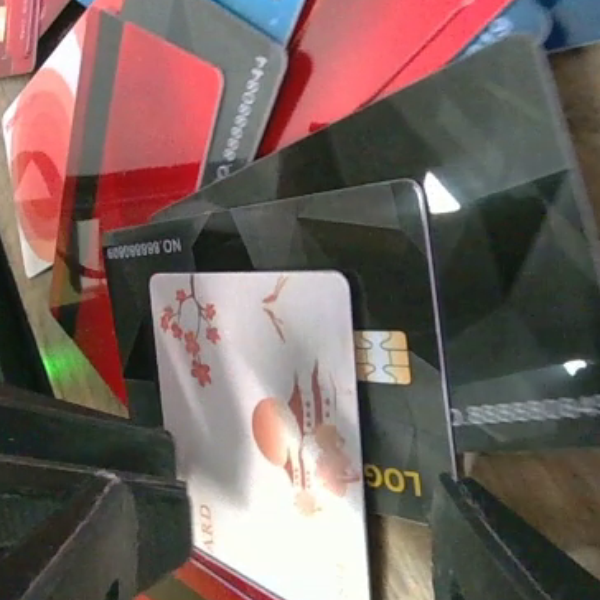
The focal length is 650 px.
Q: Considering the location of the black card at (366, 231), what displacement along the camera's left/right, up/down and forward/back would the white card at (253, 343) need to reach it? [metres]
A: right: 0.018 m, up: 0.019 m, back: 0.019 m
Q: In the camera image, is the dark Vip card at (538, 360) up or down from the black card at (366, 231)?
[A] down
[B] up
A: A
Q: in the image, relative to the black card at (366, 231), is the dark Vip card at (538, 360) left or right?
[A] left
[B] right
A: B
